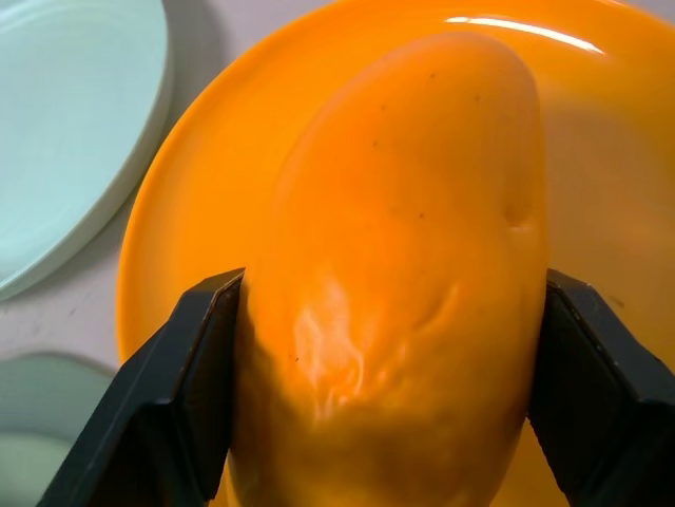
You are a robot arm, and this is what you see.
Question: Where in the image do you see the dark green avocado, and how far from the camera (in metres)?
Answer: no dark green avocado in view

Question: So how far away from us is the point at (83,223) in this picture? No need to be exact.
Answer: 0.16 m

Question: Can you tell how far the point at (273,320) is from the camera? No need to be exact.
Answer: 0.07 m

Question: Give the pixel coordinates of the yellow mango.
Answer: (394,275)

